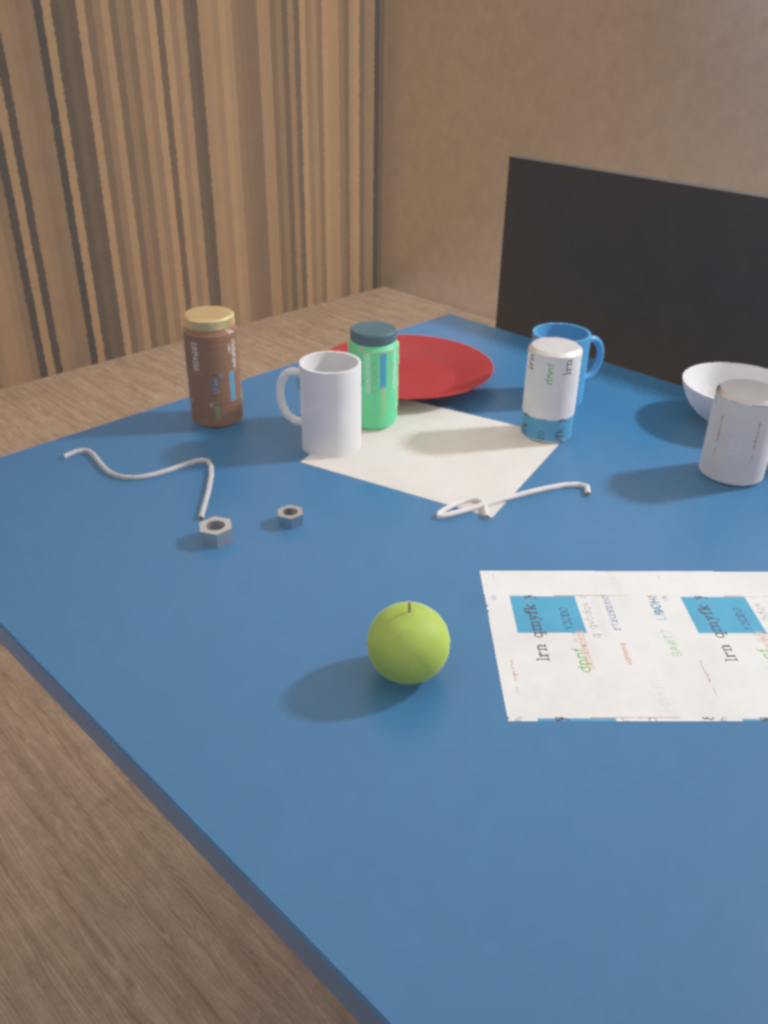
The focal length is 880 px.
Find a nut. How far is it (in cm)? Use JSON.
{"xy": [216, 532], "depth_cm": 90.3}
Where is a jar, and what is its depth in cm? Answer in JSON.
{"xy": [213, 366], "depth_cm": 110.4}
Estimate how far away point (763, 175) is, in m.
3.129
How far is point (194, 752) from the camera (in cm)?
66.6
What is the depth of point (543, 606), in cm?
83.0
